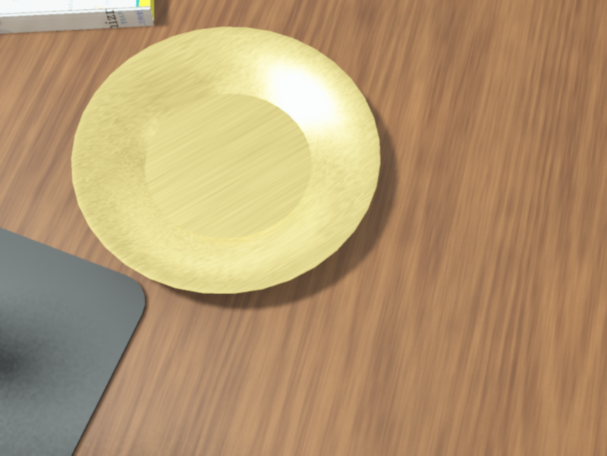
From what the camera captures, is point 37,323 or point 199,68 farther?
point 199,68

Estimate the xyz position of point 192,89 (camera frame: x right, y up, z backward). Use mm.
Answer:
(-55, 69, -392)

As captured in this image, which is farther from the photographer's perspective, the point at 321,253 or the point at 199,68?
the point at 199,68

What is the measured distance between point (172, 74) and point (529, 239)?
191mm

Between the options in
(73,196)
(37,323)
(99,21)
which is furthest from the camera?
(99,21)

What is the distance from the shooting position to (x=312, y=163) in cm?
37.8

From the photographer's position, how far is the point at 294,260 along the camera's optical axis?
34.5cm

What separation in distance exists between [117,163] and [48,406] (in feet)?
0.38

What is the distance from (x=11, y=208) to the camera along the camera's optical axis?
1.213 ft

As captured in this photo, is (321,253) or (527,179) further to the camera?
(527,179)

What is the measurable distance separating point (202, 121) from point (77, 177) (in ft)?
0.22

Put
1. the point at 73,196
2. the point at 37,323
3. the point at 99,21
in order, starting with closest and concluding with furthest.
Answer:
the point at 37,323 < the point at 73,196 < the point at 99,21

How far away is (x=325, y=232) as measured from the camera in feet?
1.16

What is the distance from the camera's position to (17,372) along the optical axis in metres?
0.33

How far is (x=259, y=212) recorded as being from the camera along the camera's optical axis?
0.37m

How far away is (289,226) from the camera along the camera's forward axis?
0.36 m

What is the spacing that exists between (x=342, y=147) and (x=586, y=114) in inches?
5.06

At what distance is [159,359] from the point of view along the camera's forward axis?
34.0cm

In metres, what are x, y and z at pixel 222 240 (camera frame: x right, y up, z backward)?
(-0.037, -0.006, -0.359)

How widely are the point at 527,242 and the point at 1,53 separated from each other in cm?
28.2

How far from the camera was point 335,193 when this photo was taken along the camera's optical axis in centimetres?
36.3

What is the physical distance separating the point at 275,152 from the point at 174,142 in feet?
0.16

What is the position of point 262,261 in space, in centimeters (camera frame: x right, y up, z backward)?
(-1.8, -1.5, -34.7)
